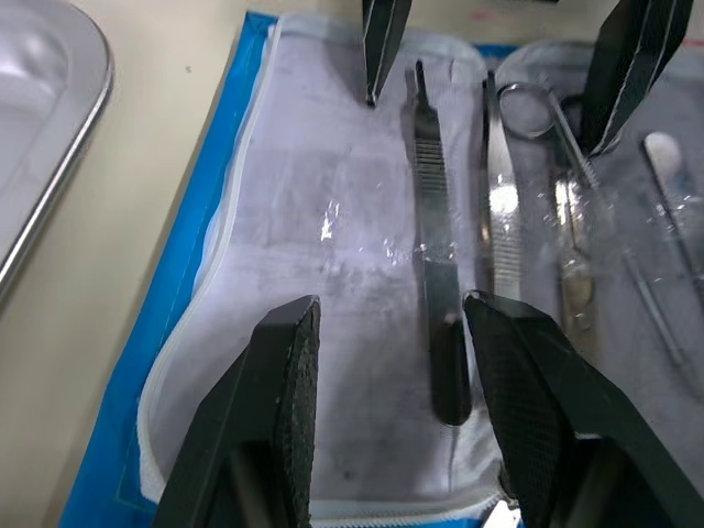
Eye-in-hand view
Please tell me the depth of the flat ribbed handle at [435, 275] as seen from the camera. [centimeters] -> 12.2
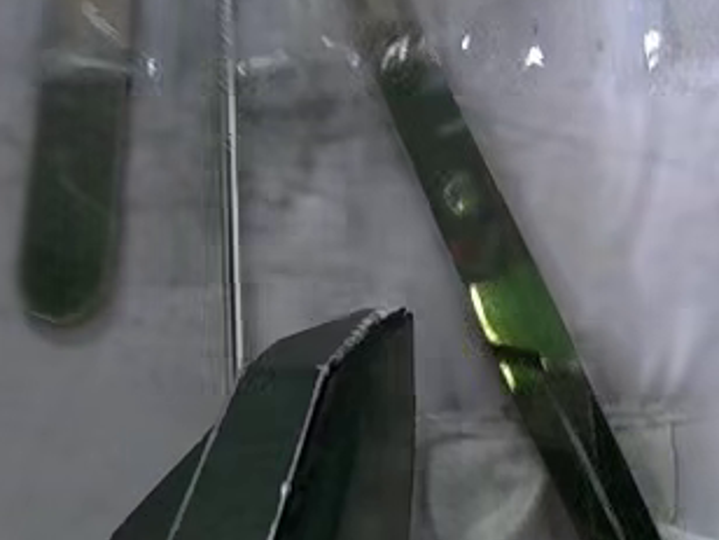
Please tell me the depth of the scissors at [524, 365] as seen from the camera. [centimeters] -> 10.8
